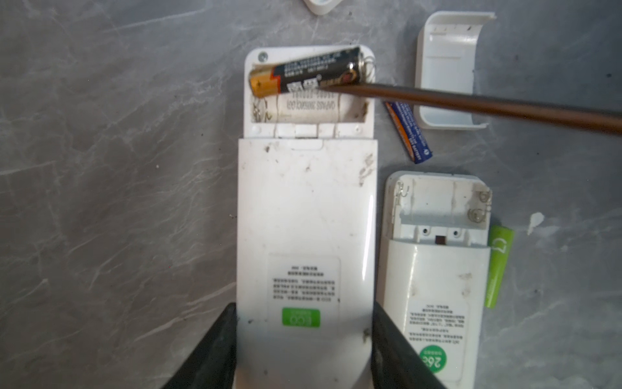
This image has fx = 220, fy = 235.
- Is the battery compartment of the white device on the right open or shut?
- Open
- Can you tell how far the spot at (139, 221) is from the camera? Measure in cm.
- roughly 13.4 cm
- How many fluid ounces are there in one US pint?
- There are 16 US fluid ounces in one US pint.
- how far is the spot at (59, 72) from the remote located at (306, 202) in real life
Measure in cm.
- roughly 17.1 cm
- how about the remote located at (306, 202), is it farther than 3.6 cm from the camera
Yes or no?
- yes
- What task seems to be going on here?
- Changing a device's batteries
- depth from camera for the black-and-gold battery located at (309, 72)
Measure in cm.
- roughly 8.4 cm
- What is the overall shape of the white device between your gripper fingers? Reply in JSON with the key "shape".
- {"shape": "rectangular with rounded corners"}
